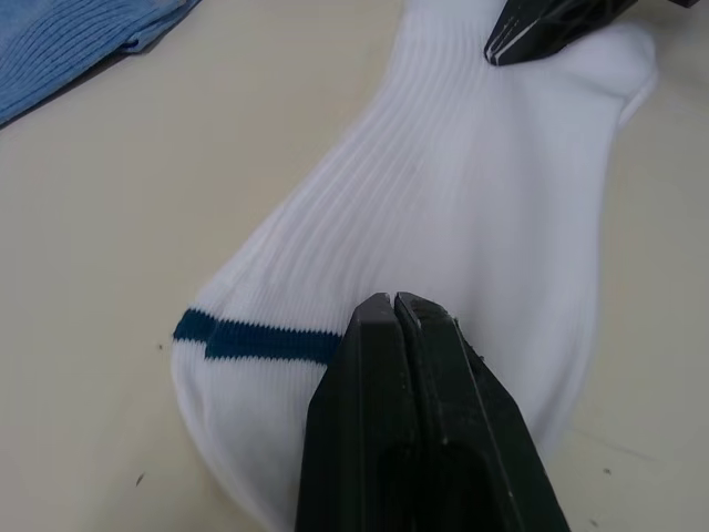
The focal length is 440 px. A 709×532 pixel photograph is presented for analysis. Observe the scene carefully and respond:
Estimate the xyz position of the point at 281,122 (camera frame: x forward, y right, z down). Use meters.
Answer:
(0.153, -0.025, -0.050)

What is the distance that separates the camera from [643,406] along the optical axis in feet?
0.297

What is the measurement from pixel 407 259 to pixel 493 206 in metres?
0.031

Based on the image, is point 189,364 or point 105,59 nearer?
point 189,364

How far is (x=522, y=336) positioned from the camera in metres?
0.095

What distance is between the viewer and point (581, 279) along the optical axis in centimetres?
10.4

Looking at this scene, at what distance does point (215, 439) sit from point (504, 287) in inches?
2.77

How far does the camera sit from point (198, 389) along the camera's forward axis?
0.087 m

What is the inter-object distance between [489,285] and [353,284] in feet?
0.105

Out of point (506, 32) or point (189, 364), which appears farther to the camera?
point (506, 32)

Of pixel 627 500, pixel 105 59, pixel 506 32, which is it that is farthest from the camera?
pixel 105 59

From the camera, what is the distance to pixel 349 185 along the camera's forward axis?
0.393 ft

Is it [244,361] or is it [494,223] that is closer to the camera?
[244,361]

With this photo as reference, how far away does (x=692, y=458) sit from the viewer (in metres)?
0.086

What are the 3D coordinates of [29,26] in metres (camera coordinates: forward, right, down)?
(0.196, -0.146, -0.107)

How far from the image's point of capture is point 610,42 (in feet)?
0.522

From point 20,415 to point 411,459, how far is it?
0.093 m

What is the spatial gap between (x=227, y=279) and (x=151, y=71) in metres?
0.134

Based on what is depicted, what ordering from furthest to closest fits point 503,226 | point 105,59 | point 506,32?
point 105,59 → point 506,32 → point 503,226

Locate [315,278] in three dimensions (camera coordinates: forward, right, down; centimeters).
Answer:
(10.0, -0.9, 0.3)

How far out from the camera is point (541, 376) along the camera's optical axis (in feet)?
0.298

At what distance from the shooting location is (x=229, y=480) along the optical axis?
0.265ft

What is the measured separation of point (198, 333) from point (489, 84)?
123mm
